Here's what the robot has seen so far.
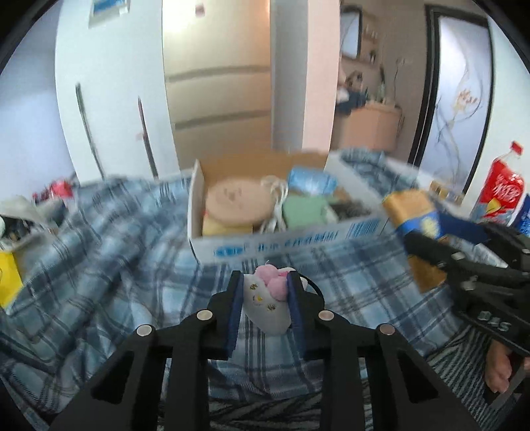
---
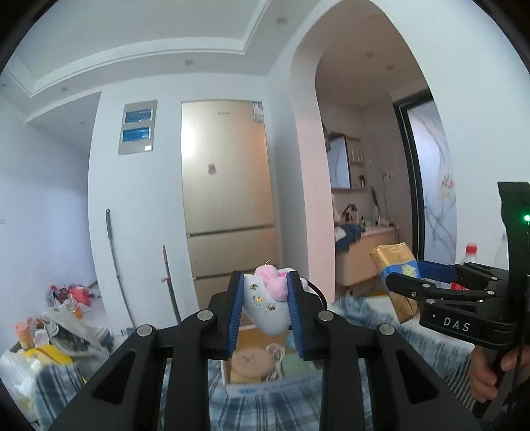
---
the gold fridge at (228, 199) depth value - 45in.
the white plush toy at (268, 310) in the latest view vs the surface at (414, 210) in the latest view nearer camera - The white plush toy at (268, 310) in the latest view.
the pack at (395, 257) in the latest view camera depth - 7in.
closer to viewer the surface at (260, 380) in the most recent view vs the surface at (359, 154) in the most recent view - The surface at (260, 380) in the most recent view.
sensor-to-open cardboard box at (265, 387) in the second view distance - 10in.
